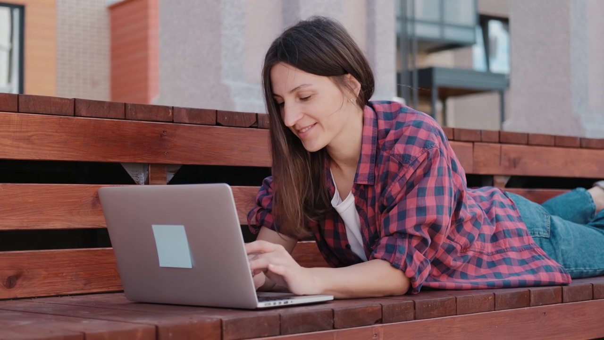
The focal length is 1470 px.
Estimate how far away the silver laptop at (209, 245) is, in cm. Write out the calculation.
Edges: (126, 296), (333, 296)
Physical size ~ 34.8 cm
Apparent size = 333 - 126 = 207 px
Distance = focal length * physical size / apparent size = 1470 * 34.8 / 207 = 247.1 cm
